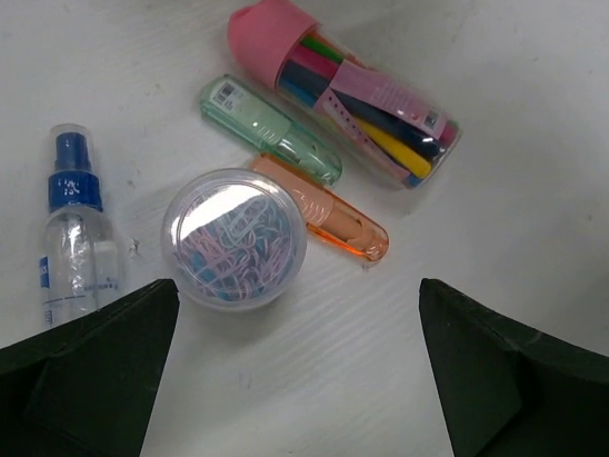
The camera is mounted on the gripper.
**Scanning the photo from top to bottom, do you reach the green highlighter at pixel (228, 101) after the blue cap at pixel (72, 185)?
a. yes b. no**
b

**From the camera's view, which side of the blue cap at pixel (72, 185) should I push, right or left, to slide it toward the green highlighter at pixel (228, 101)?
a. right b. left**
b

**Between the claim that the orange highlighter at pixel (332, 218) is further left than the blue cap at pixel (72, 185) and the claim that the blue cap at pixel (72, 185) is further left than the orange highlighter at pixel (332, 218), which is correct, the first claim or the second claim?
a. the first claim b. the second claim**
b

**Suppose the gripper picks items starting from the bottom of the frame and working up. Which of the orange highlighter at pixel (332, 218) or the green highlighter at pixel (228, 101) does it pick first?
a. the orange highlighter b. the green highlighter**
a

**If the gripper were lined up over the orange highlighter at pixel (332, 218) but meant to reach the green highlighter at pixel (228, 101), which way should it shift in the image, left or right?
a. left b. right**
a

